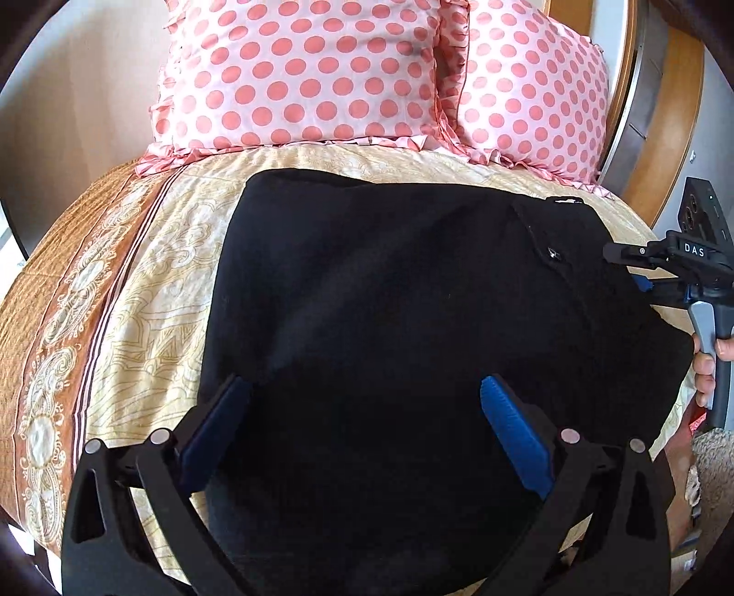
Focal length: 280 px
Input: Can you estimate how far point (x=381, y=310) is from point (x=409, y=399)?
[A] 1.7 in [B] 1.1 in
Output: A
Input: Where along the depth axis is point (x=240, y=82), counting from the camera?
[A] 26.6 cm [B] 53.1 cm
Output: A
